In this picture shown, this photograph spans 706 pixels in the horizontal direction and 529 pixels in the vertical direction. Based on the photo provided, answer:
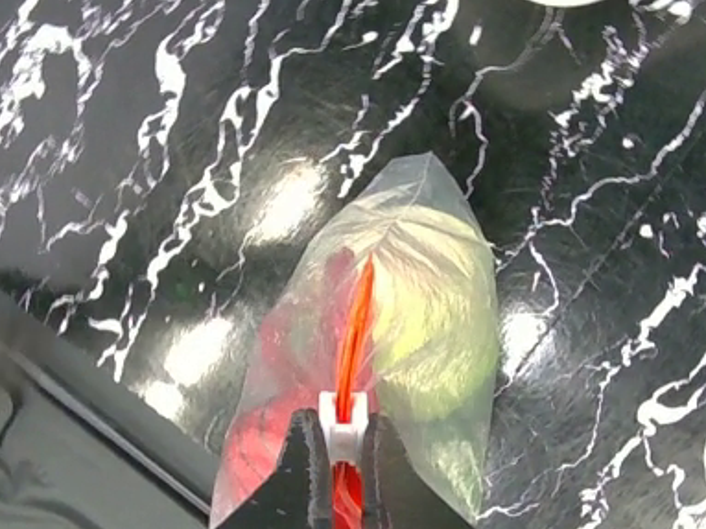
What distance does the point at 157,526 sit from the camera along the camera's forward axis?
44.5 cm

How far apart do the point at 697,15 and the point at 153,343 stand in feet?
1.18

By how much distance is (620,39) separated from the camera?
40.0cm

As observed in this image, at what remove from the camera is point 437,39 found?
0.42 metres

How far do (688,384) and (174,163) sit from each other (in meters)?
0.32

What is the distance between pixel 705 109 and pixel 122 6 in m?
0.34

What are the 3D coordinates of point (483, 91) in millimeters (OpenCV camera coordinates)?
(73, -96, 413)

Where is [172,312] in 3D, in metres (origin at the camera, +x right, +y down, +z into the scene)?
(-0.111, 0.030, 0.445)

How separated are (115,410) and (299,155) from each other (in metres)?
0.20

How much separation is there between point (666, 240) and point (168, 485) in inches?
13.04

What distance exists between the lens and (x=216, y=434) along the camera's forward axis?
1.445 ft

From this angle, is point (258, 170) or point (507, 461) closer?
point (507, 461)

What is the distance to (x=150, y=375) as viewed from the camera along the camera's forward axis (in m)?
0.45

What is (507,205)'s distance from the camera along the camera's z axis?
1.345ft

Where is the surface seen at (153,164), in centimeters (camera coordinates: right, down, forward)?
(-12.1, -6.0, 44.7)

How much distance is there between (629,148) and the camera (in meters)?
0.40

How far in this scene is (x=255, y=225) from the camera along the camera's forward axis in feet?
1.43

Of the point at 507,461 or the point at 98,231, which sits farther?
the point at 98,231

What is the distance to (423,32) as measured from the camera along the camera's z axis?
419 millimetres

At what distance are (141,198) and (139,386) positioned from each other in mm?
117
